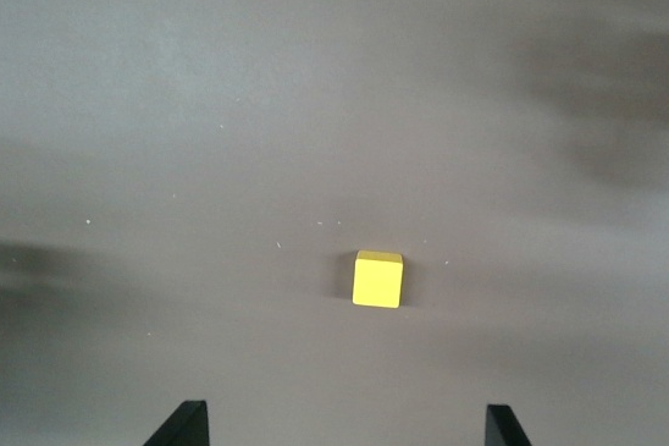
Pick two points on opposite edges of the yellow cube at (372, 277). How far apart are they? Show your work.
Real size ≈ 5.3 cm
Edge pixels: (353, 276), (403, 281)
Apparent size = sqrt((403 - 353)^2 + (281 - 276)^2) = 50 px
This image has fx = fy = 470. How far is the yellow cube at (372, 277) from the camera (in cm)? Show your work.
Distance = focal length * real size / apparent size = 470 * 5.3 / 50 = 49.8 cm
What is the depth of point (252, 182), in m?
0.525
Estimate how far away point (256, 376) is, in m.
0.573
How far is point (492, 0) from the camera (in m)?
0.485
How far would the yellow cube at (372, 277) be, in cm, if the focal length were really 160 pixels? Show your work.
Distance = focal length * real size / apparent size = 160 * 5.3 / 50 = 17.0 cm
